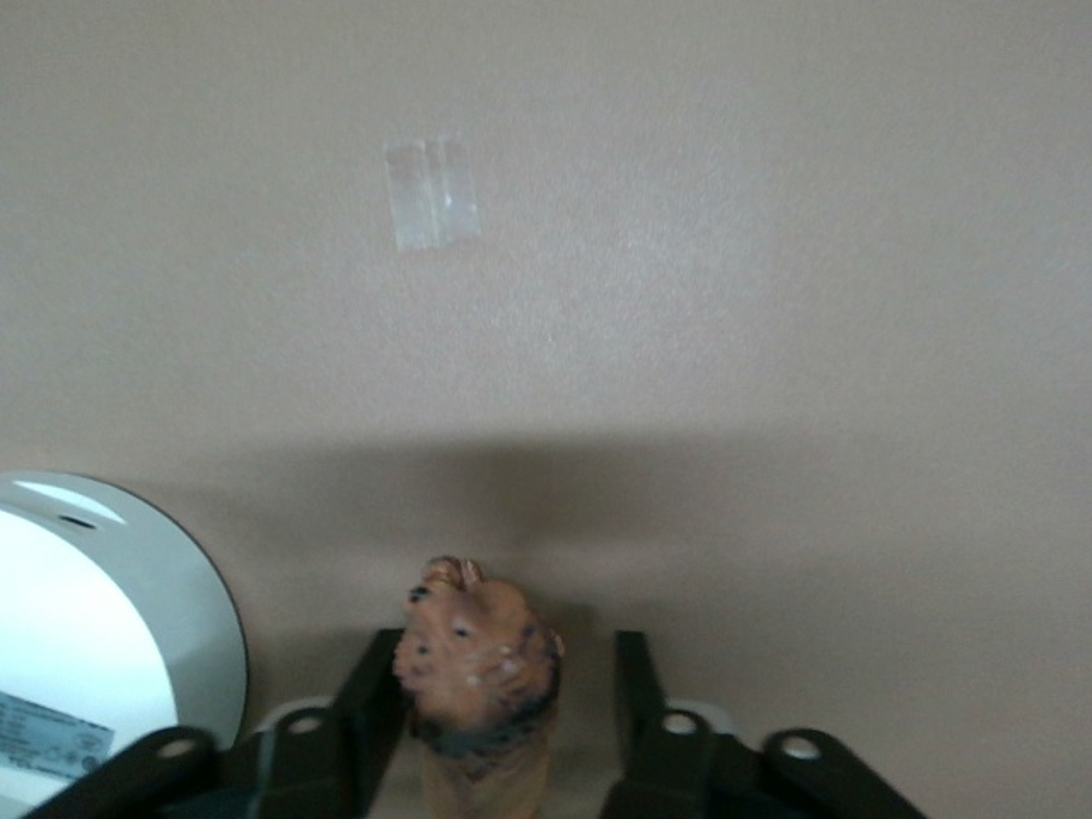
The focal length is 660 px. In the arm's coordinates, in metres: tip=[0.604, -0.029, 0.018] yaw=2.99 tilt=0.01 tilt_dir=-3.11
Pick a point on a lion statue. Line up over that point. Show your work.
Lion statue: at (480, 640)
Going straight down, the gripper lands at: (509, 666)
Gap right in the picture ≈ -0.003 m
Gap up in the picture ≈ 0.024 m
Picture right, in the arm's axes = (cos(yaw), sin(yaw)) = (cos(2.99), sin(2.99)) = (-0.989, 0.151)
Picture up, in the arm's axes = (-sin(yaw), cos(yaw)) = (-0.151, -0.989)
Move = gap right × picture right + gap up × picture up = -0.003 × (-0.989, 0.151) + 0.024 × (-0.151, -0.989) = (-0.001, -0.024) m
Goal = tip + move = (0.604, -0.029) + (-0.001, -0.024) = (0.603, -0.053) m
Distance to move = √((-0.001)² + (-0.024)²) = 0.024 m
Lined up before moving (within 0.02 m)? 0.024 ≥ 0.02, so no
